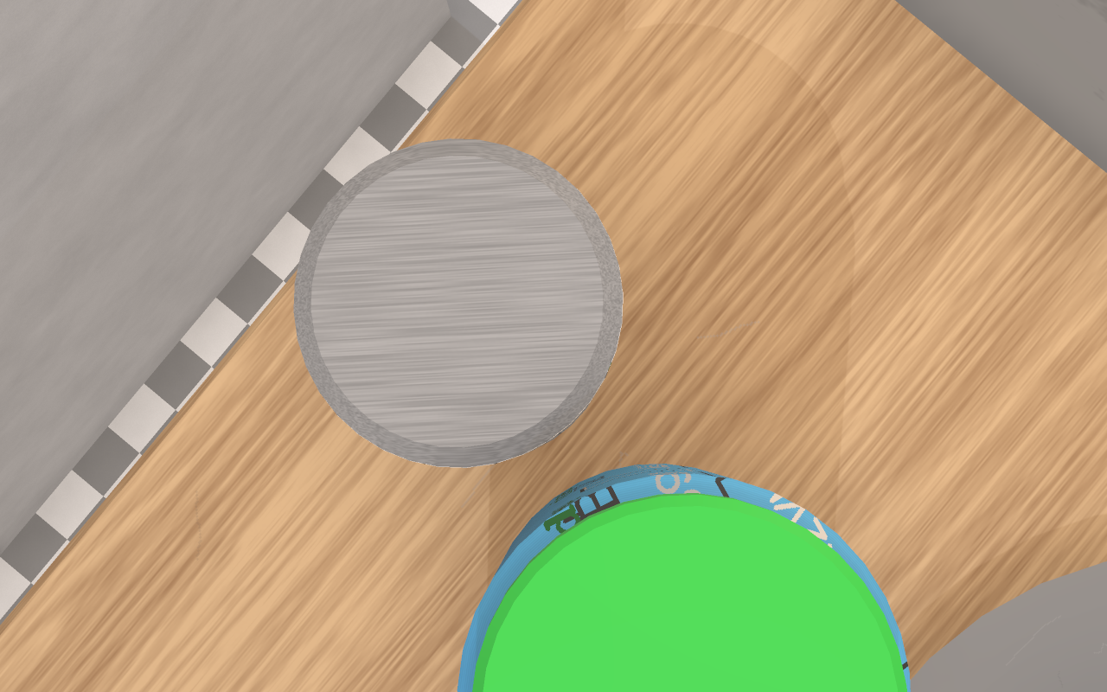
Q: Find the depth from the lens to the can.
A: 40.8 centimetres.
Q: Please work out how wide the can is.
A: 6.5 centimetres.
